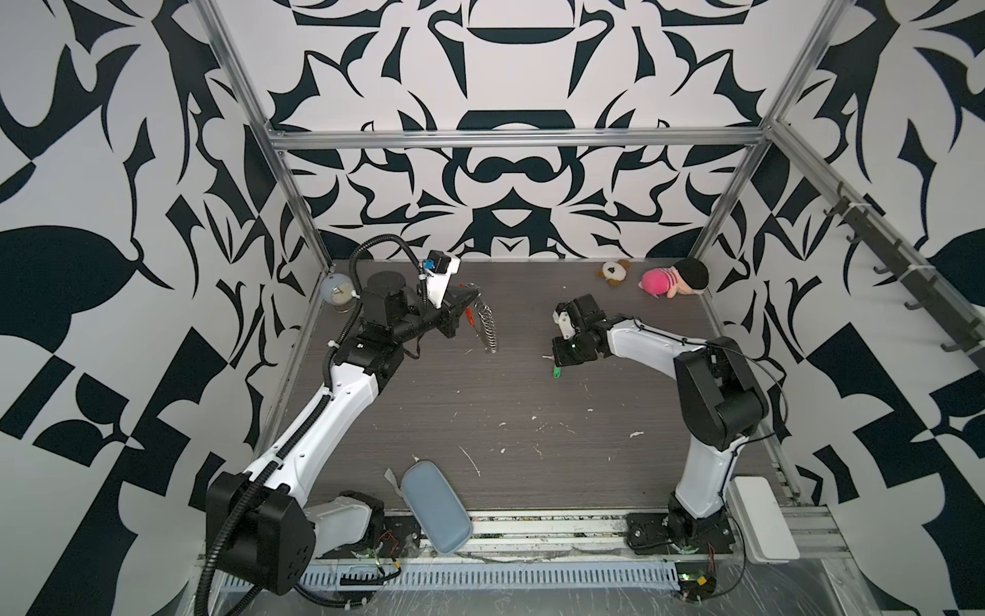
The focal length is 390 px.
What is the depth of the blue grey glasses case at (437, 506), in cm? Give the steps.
Opposite edges: (418, 517), (456, 495)
True size ≈ 8.2 cm
Apparent size = √((456 - 418)² + (517 - 495)²) = 44 px
Depth = focal length · true size / apparent size = 390 · 8.2 / 44 = 72.7 cm
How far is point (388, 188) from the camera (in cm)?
108.6
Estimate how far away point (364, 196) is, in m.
1.107
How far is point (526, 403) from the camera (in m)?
0.940
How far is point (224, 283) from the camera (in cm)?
82.3
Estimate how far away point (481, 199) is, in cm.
112.4
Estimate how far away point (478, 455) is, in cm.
85.8
